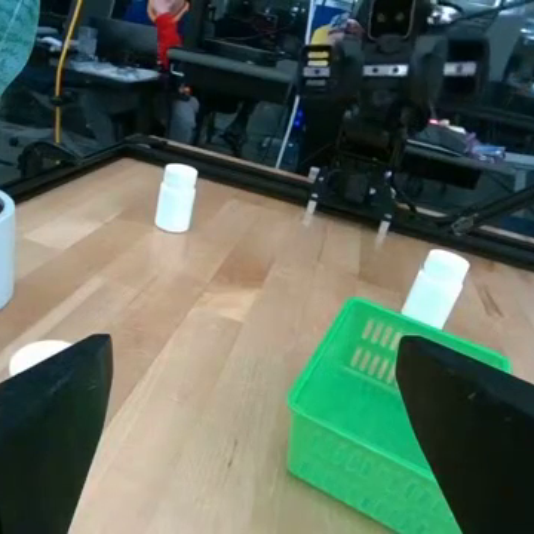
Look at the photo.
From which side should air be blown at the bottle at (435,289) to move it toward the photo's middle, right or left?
right
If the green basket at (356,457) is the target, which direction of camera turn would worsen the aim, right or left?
left
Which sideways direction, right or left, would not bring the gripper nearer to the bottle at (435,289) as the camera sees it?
left
